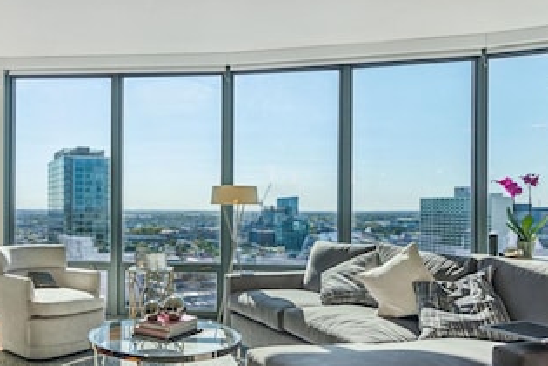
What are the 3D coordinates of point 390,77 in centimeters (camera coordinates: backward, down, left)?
(-553, -99, -106)

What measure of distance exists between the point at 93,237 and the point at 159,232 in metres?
0.69

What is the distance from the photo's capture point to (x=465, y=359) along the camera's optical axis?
2695mm

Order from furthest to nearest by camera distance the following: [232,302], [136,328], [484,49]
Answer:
[484,49], [232,302], [136,328]

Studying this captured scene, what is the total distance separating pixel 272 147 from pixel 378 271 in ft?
6.98

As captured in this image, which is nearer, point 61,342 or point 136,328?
point 136,328

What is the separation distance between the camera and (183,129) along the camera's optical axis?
5.54m

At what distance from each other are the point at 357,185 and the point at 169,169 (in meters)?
1.87

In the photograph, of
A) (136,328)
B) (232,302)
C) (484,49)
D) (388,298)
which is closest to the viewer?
(136,328)

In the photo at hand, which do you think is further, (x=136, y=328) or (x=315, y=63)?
(x=315, y=63)

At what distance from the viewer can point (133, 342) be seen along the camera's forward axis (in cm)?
288

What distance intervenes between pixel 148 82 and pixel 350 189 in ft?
7.53

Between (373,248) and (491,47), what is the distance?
219 centimetres

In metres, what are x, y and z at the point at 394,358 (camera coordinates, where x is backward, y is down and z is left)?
(-2.56, 0.80, -0.52)

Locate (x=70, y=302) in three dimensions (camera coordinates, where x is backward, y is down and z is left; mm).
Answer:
(-3845, 902, 1536)

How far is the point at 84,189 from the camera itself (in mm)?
5346

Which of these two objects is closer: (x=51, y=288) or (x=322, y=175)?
(x=51, y=288)

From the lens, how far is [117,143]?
541cm

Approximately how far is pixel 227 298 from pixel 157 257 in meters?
1.31

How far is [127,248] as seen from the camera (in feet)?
17.7

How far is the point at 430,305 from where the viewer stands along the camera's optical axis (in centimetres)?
342

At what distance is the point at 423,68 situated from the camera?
549 centimetres

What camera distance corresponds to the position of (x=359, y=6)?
168 inches
